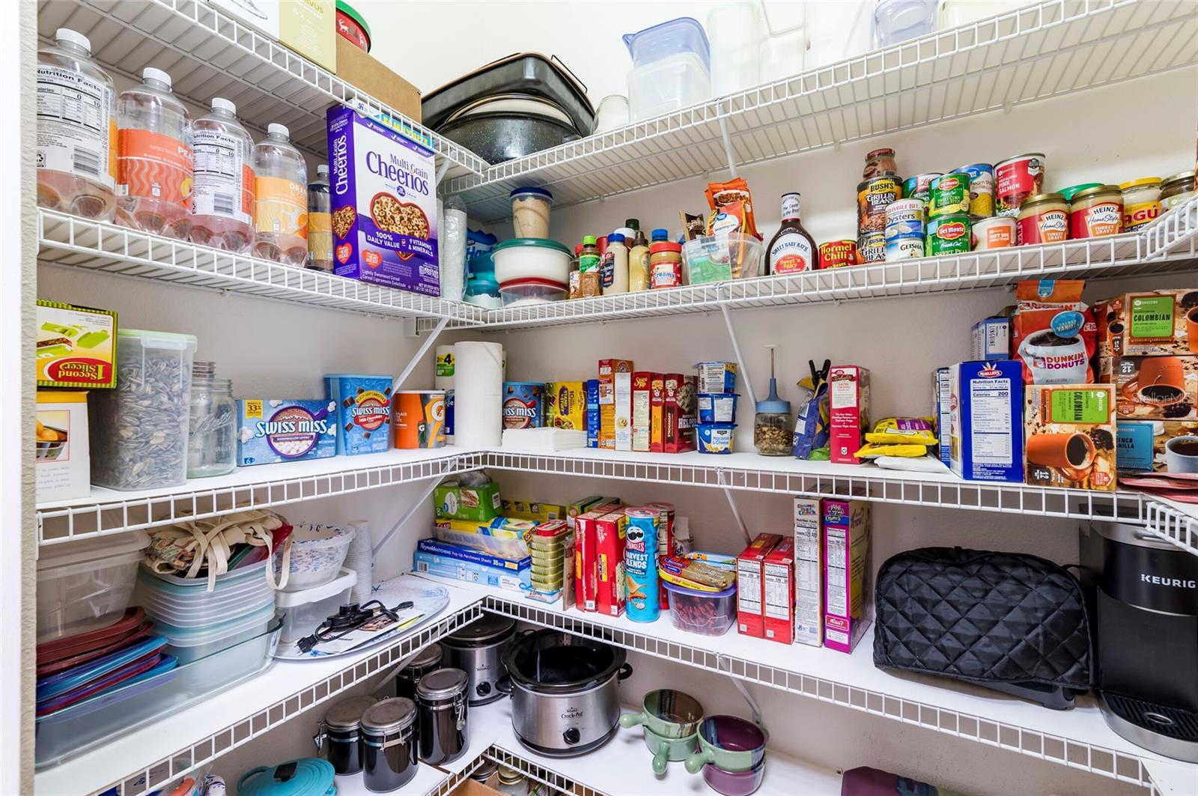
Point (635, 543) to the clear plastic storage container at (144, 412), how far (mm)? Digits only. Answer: 931
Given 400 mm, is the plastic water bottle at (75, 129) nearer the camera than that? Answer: No
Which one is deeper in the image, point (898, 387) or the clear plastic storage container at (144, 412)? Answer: point (898, 387)
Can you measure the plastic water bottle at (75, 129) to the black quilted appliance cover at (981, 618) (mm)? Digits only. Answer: 1566
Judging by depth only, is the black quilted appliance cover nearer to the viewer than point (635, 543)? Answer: Yes
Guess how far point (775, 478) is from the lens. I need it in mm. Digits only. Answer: 1155
